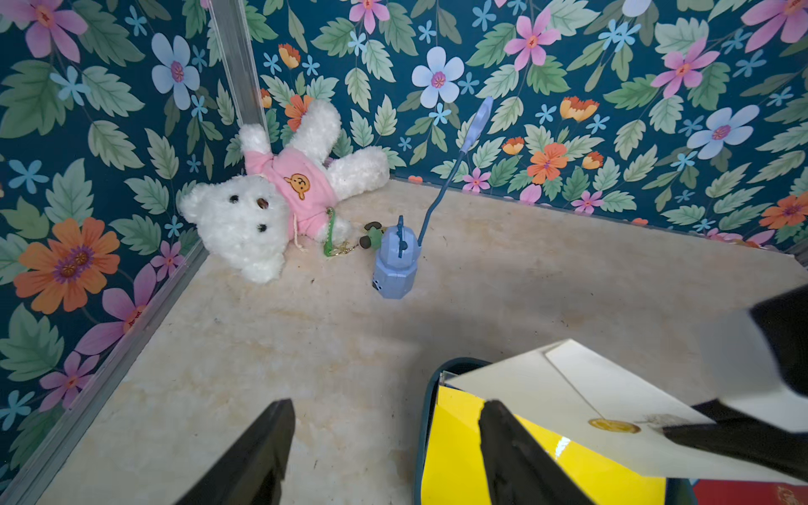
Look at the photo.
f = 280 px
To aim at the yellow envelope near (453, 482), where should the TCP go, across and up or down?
0.051 m right / 0.181 m down
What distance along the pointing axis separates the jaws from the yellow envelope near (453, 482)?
~0.068 m
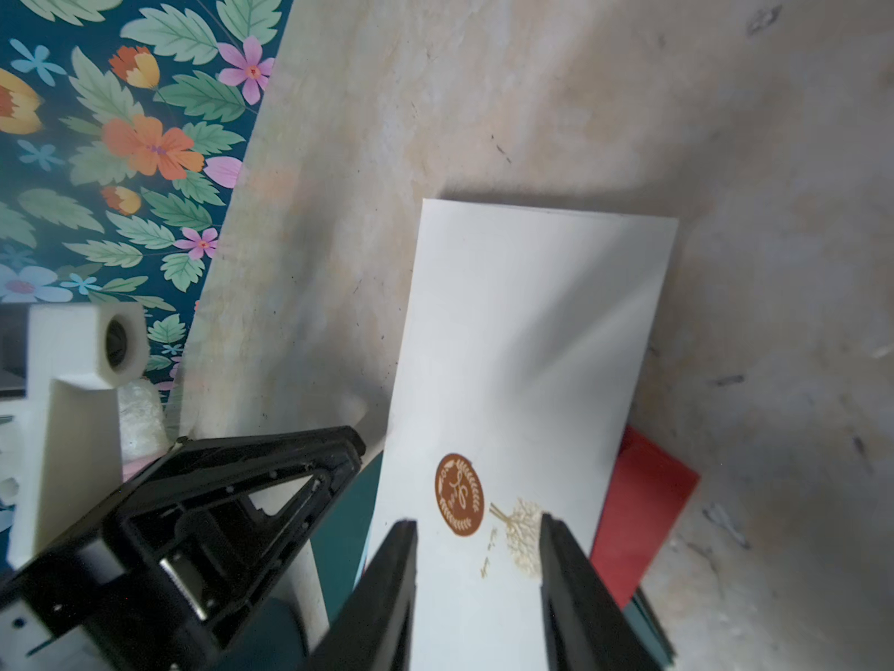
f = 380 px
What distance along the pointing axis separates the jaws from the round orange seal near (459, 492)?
~0.045 m
